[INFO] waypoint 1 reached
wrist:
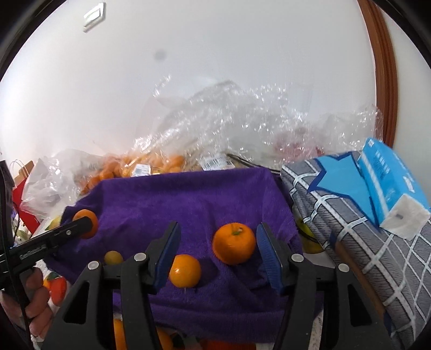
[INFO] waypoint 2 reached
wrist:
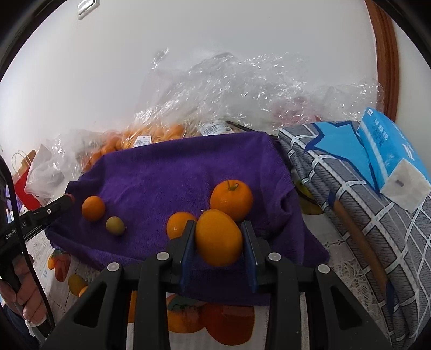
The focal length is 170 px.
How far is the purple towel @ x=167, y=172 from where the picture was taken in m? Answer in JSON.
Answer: {"answer_m": 0.256}
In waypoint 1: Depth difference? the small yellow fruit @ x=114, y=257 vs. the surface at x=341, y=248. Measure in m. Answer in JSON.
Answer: {"answer_m": 0.032}
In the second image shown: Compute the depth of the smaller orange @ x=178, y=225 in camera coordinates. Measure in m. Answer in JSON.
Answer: {"answer_m": 0.143}
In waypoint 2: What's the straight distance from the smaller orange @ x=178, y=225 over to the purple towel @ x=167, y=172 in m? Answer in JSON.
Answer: {"answer_m": 0.133}
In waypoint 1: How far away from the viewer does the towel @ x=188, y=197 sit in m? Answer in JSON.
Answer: {"answer_m": 0.260}
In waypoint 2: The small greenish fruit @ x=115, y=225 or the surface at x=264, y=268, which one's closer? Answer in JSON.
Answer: {"answer": "surface at x=264, y=268"}
